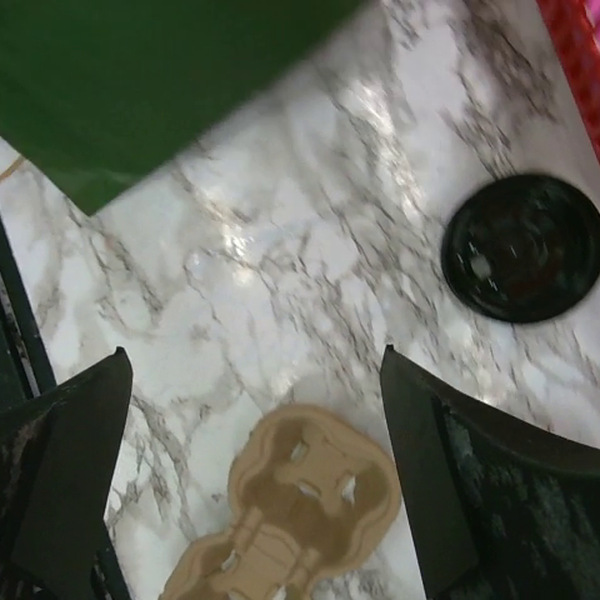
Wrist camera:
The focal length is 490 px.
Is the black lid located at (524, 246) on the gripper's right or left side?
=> Right.
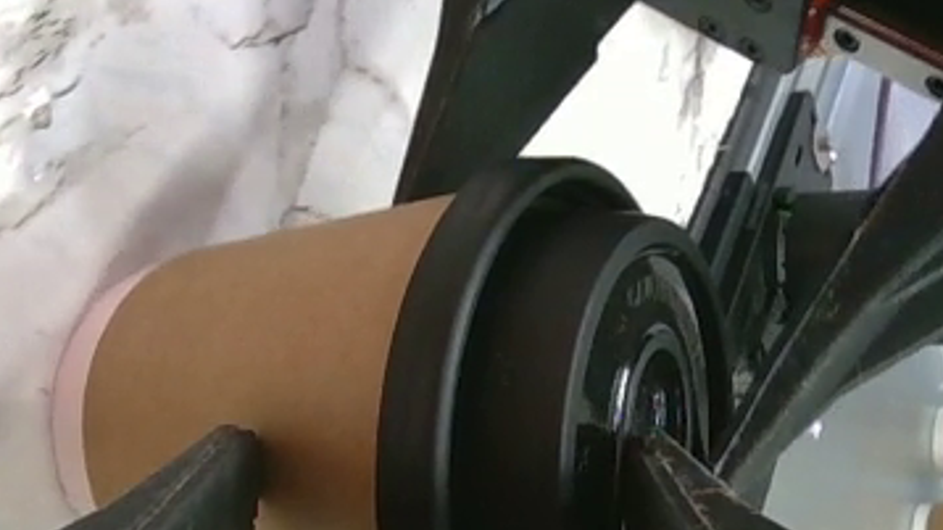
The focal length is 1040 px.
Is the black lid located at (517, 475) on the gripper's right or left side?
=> Right.
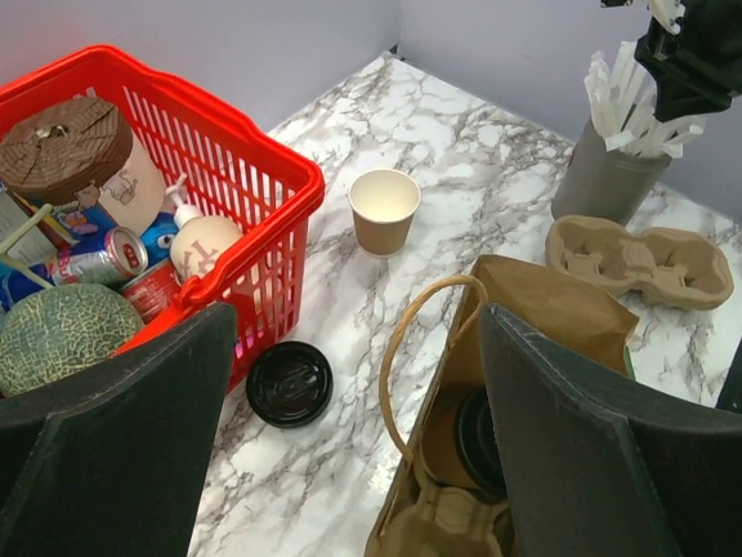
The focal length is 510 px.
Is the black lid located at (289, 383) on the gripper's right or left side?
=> Left.
